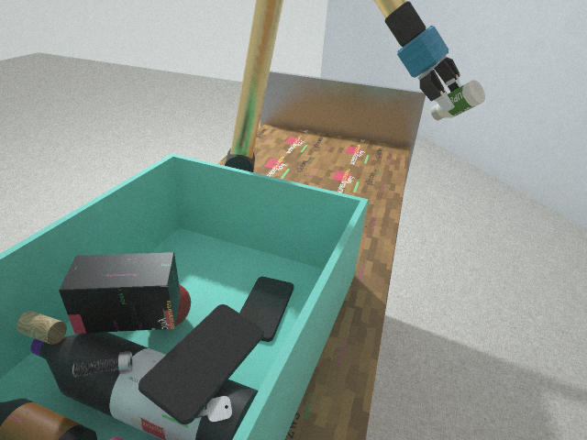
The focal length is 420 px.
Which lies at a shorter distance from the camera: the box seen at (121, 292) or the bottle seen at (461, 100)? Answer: the box
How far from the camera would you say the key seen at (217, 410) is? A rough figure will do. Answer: 464 millimeters
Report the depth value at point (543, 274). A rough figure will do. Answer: 2160 millimeters
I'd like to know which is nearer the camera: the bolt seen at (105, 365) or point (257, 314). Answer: the bolt seen at (105, 365)
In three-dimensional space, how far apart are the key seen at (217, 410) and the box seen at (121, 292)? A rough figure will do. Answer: 181 millimeters
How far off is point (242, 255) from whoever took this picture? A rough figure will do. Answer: 854 millimeters
